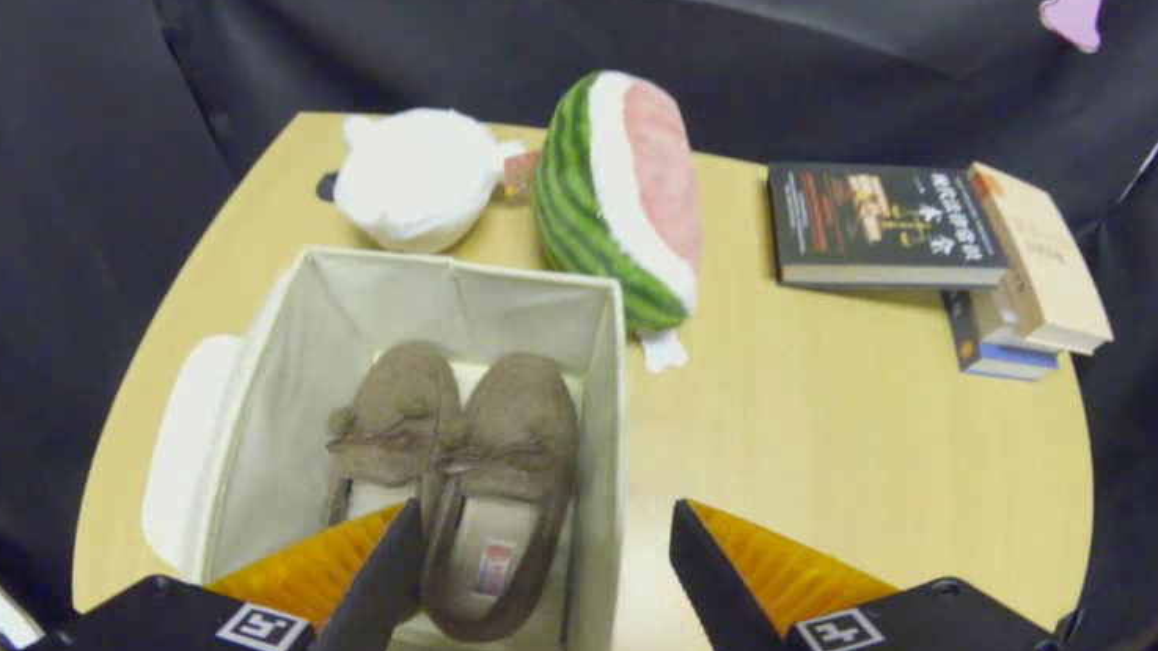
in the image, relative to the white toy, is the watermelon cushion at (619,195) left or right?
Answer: right
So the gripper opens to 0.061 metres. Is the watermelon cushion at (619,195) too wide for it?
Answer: yes
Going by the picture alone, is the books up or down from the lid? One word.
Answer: up
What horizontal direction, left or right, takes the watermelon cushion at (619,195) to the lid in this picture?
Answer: left
